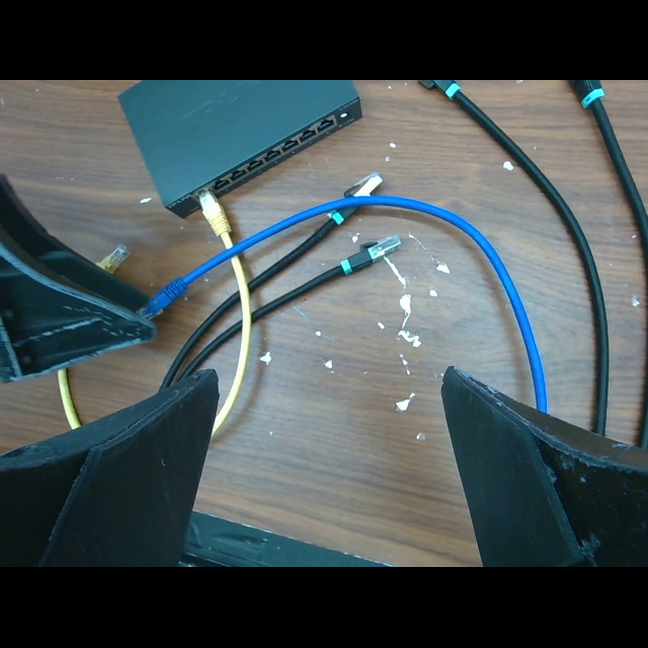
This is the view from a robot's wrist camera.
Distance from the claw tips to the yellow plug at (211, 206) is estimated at 19.6 cm.
